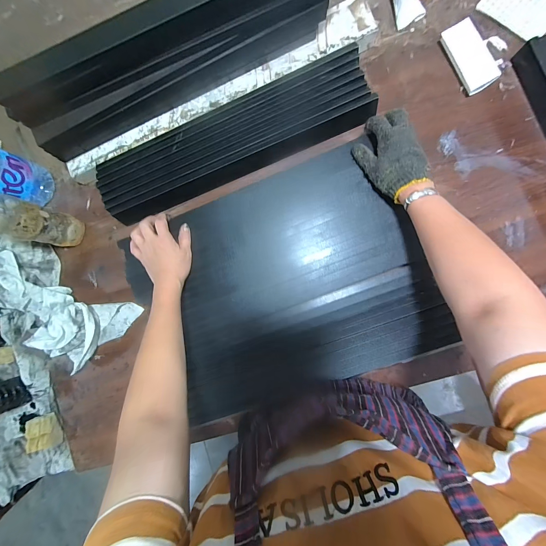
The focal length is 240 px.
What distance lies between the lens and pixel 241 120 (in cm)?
46.8

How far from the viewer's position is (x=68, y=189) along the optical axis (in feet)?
1.820

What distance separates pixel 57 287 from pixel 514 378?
774 mm

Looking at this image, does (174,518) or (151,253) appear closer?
(174,518)

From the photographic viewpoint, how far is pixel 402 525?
171mm

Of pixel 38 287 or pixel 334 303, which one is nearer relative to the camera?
pixel 334 303

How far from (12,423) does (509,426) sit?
92.9 cm

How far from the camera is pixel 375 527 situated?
0.176 meters

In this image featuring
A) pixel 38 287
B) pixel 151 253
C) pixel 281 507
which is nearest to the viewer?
pixel 281 507

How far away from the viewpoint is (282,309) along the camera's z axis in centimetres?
46.5

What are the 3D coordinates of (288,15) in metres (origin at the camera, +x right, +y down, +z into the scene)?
(0.026, -0.427, 0.406)

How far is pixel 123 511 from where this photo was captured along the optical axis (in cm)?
21.0

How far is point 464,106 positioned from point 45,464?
1.190 meters

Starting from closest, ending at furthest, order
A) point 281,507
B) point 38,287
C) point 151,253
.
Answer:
point 281,507 → point 151,253 → point 38,287

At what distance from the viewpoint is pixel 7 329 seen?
57.2cm

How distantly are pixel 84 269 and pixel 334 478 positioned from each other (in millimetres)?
615

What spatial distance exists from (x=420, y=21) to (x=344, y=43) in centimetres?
17.0

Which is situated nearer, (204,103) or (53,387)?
(204,103)

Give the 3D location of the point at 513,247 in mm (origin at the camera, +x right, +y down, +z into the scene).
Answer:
(453, -47, 460)

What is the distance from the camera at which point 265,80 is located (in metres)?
0.472

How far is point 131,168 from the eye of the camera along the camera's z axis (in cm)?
49.4

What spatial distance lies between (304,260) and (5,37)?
85.0cm

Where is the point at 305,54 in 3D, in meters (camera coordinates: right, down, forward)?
(0.061, -0.414, 0.463)
